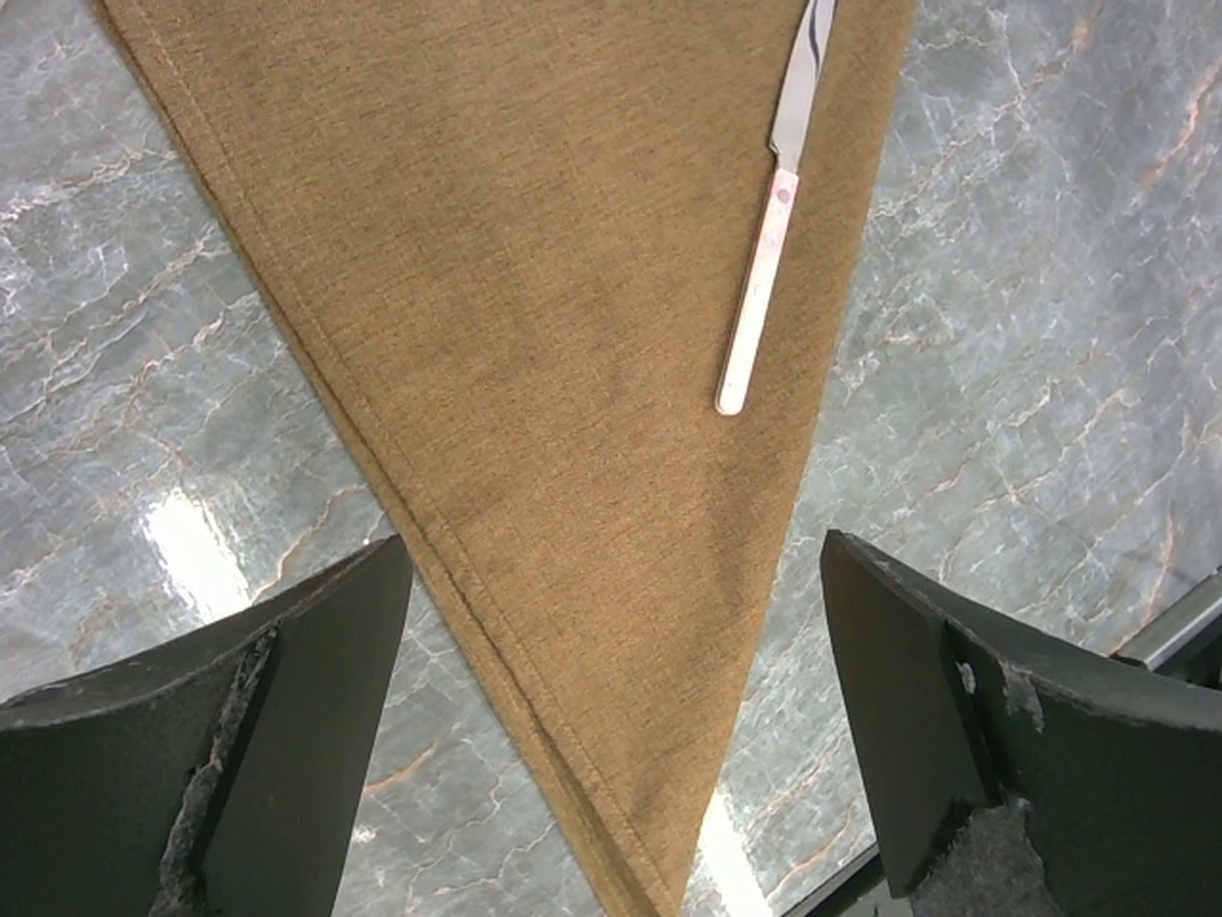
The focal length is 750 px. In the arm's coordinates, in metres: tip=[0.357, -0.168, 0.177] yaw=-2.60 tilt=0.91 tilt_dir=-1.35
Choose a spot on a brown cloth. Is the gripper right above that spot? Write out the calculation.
Brown cloth: at (489, 205)
Going straight down, the gripper lands at: (464, 494)
Offset right in the image: about 0.011 m
Offset up in the image: about 0.115 m
Image right, in the arm's axes = (cos(yaw), sin(yaw)) = (cos(-2.60), sin(-2.60)) = (-0.857, -0.516)
Image up, in the arm's axes = (-sin(yaw), cos(yaw)) = (0.516, -0.857)
Move = offset right * image right + offset up * image up = 0.011 * (-0.857, -0.516) + 0.115 * (0.516, -0.857) = (0.050, -0.104) m
Goal = tip + move = (0.357, -0.168) + (0.050, -0.104) = (0.407, -0.272) m
Length of the move = sqrt(0.050^2 + (-0.104)^2) = 0.115 m
Lined up (within 0.02 m)? 0.115 >= 0.02, so no
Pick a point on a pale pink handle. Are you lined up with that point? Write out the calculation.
Pale pink handle: at (732, 392)
Going straight down, the gripper lands at: (464, 494)
Offset right in the image: about 0.121 m
Offset up in the image: about 0.043 m
Image right, in the arm's axes = (cos(yaw), sin(yaw)) = (cos(-2.60), sin(-2.60)) = (-0.857, -0.516)
Image up, in the arm's axes = (-sin(yaw), cos(yaw)) = (0.516, -0.857)
Move = offset right * image right + offset up * image up = 0.121 * (-0.857, -0.516) + 0.043 * (0.516, -0.857) = (-0.082, -0.099) m
Goal = tip + move = (0.357, -0.168) + (-0.082, -0.099) = (0.275, -0.267) m
Length of the move = sqrt((-0.082)^2 + (-0.099)^2) = 0.129 m
Lined up (within 0.02 m)? 0.129 >= 0.02, so no
